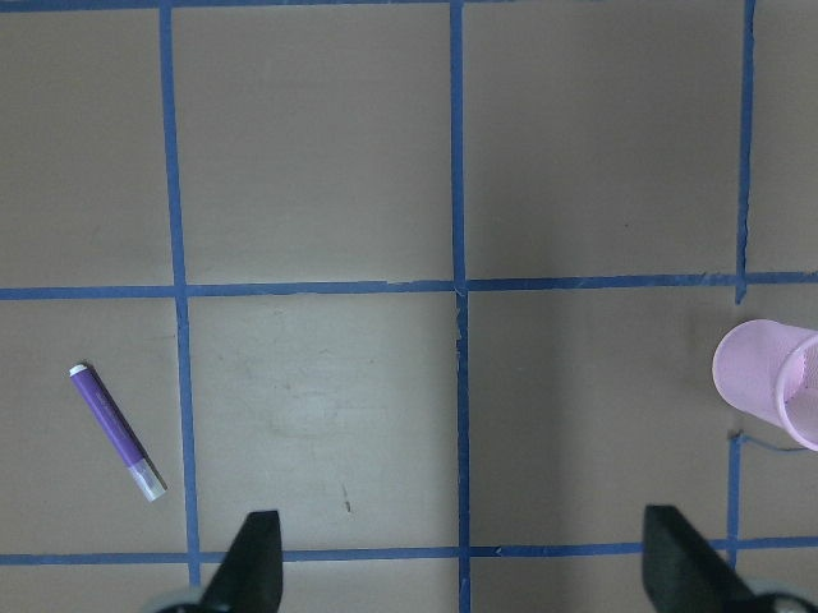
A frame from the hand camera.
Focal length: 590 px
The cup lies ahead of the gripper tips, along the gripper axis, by 0.262 m.
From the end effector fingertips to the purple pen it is 0.444 m.
